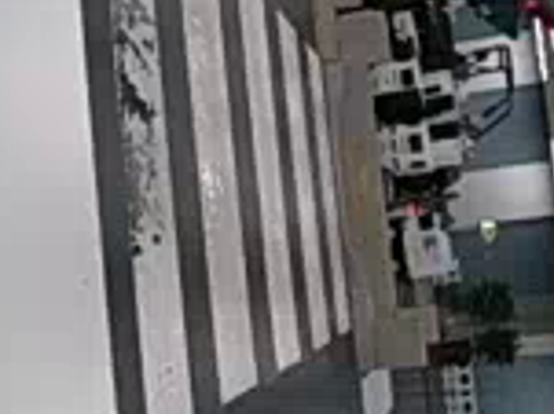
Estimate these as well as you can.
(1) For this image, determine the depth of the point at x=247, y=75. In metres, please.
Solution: 4.283
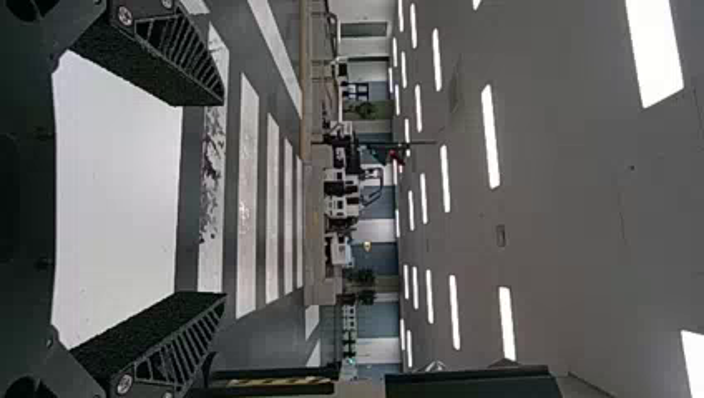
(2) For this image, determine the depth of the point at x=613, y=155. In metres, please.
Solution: 2.254
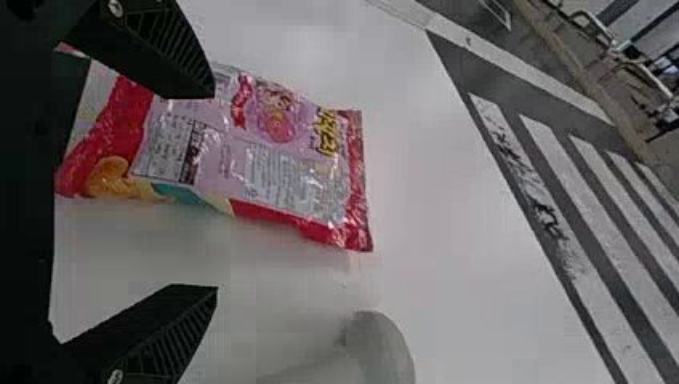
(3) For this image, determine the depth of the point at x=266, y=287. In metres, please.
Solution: 0.277
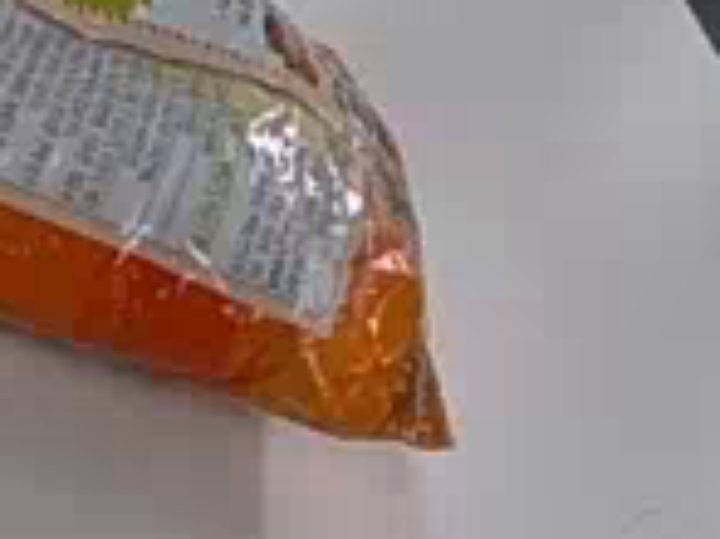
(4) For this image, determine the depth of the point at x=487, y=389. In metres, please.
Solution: 0.342
